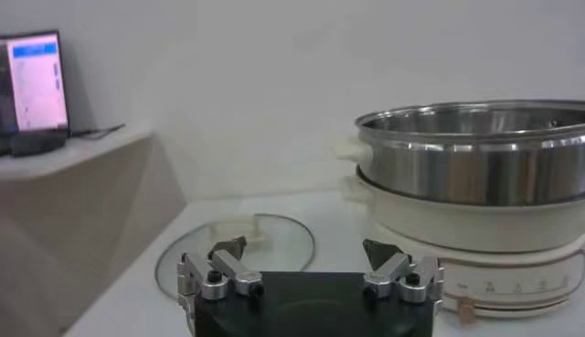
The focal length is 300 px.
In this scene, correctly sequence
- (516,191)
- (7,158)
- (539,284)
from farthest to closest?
(7,158), (539,284), (516,191)

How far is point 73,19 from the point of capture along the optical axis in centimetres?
70.4

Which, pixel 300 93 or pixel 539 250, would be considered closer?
pixel 539 250

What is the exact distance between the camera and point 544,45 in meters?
0.652

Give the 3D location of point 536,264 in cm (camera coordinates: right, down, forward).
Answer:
(24.5, 9.5, 30.1)

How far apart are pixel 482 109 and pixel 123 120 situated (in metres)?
0.801

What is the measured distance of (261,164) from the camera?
78.8cm

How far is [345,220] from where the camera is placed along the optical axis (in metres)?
0.633

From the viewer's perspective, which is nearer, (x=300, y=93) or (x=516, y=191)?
(x=516, y=191)

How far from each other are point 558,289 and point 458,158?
17.9 cm

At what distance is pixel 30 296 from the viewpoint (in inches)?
37.56

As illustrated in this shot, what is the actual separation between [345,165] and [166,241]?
462mm

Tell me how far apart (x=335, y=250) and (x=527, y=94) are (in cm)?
57.7

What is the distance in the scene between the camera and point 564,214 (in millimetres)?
283

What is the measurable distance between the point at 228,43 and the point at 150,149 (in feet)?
1.128

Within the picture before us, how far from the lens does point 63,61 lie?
734 millimetres

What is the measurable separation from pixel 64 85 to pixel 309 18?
23.97 inches

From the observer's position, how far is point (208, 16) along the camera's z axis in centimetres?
68.7

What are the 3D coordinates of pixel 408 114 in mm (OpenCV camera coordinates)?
(195, -95, 513)

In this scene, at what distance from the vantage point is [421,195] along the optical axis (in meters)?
0.321

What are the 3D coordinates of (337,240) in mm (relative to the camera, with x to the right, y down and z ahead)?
(82, 132, 567)

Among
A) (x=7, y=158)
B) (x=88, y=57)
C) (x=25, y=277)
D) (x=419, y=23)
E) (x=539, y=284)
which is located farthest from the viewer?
(x=25, y=277)
